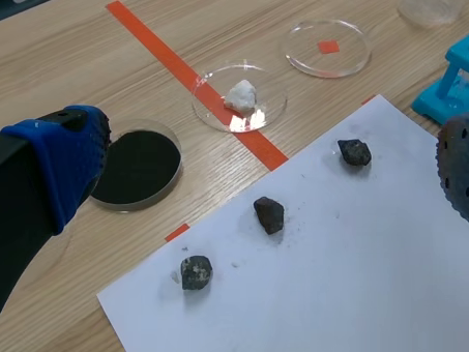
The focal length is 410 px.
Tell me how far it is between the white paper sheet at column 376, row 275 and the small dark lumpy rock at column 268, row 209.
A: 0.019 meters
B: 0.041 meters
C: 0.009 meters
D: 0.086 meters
D

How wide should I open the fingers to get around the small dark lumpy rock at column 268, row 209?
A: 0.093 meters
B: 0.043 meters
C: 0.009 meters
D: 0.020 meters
D

